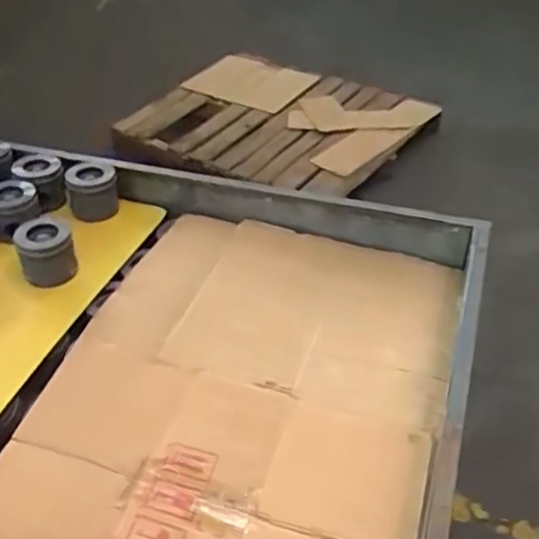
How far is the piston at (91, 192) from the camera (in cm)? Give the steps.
Endpoints: (91, 161), (91, 222)
True size ≈ 10.8 cm
Size in pixels = 222 - 161 = 61 px
Focal length ≈ 650 px
Distance from the camera = focal length * true size / size in pixels = 650 * 10.8 / 61 = 115.1 cm
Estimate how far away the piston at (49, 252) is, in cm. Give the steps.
Endpoints: (36, 218), (57, 286)
True size ≈ 11.0 cm
Size in pixels = sqrt((57 - 36)^2 + (286 - 218)^2) = 71 px
Distance from the camera = focal length * true size / size in pixels = 650 * 11.0 / 71 = 100.7 cm
